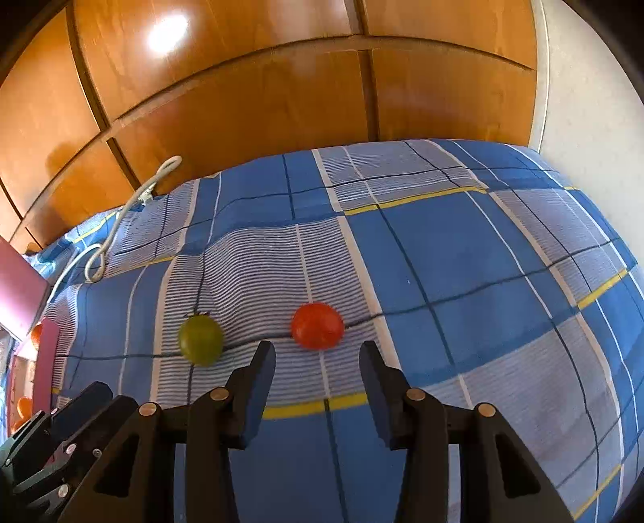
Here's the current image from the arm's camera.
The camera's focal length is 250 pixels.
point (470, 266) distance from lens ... 16.0 cm.
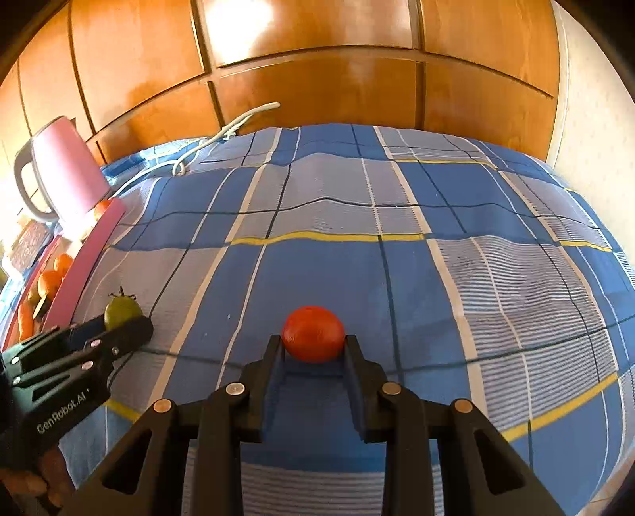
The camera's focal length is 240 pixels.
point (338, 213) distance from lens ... 20.9 cm.
